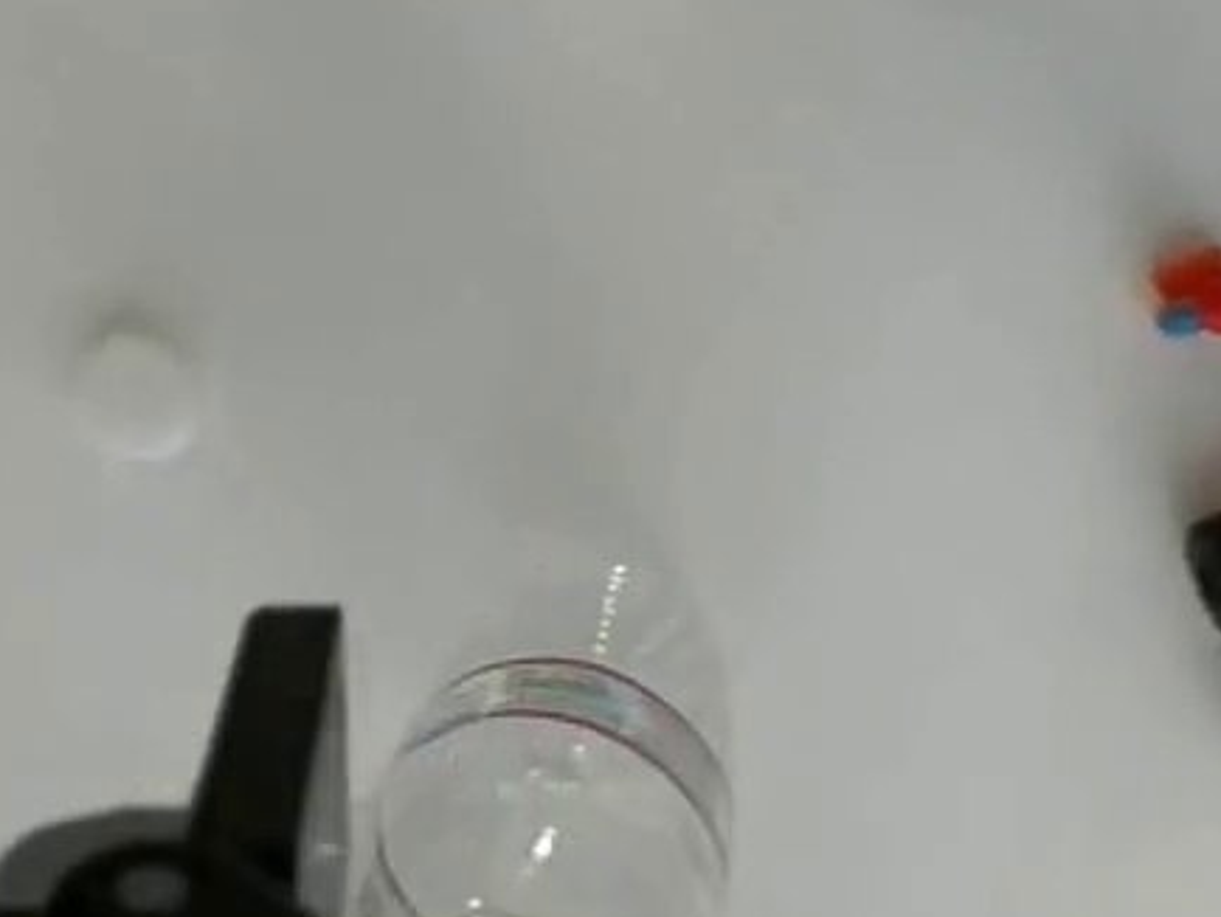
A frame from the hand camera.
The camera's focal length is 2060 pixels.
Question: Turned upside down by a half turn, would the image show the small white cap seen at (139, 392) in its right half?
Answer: yes

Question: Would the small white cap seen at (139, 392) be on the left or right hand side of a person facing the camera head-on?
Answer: right

